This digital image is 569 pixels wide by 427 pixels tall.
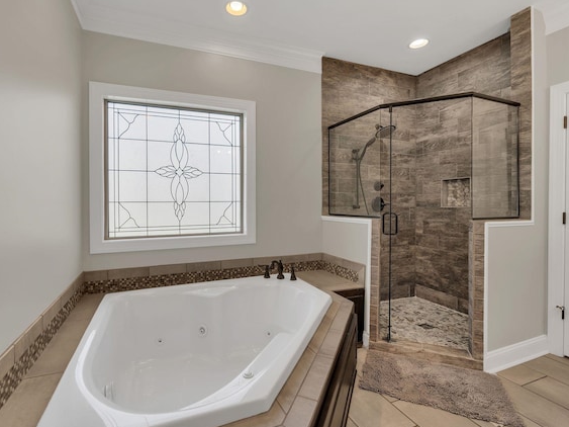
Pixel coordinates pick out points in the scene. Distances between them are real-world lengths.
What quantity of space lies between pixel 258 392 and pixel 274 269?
5.77 ft

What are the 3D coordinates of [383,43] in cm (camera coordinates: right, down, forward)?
(90, -156, 275)

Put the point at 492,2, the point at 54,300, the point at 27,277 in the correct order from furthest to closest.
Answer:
the point at 492,2, the point at 54,300, the point at 27,277

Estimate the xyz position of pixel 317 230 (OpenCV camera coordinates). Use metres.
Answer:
(0.32, 0.16, 2.94)

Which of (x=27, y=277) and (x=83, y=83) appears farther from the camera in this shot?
(x=83, y=83)

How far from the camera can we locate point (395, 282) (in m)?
3.46

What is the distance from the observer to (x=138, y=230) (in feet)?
7.68

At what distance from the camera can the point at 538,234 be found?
2.42 metres

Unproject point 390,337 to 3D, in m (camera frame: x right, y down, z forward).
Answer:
(0.85, 1.00, 2.43)

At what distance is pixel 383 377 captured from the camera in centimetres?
203

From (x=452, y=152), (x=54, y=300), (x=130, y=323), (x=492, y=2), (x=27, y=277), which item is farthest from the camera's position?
(x=452, y=152)

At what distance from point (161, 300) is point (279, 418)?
55.3 inches

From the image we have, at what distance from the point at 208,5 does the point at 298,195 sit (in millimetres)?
1659

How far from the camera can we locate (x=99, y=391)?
106 cm

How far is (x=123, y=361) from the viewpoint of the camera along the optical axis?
1735 mm

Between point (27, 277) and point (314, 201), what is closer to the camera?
point (27, 277)

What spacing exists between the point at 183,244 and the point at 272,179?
964 mm

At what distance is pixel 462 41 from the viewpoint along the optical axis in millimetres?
2781

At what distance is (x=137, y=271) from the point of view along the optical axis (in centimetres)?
224

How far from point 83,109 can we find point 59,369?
5.74 ft

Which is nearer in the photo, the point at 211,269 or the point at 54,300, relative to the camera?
the point at 54,300

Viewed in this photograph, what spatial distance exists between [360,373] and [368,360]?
0.17 metres

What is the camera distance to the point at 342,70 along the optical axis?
310 cm
